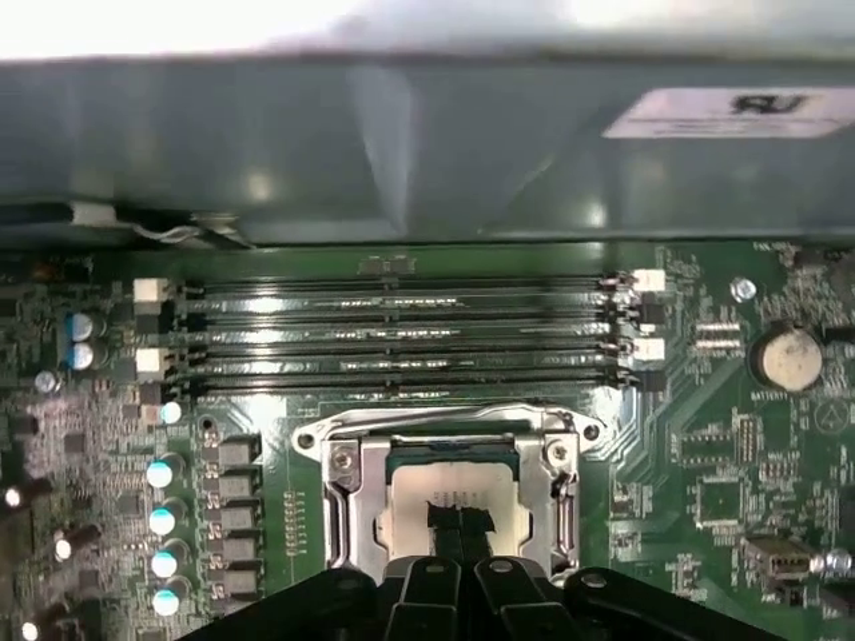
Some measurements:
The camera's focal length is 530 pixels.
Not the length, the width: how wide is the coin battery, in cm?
2.3 centimeters.

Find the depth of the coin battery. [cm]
17.4 centimeters.

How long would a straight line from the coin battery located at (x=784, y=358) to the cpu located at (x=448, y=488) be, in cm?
12.0 centimeters.

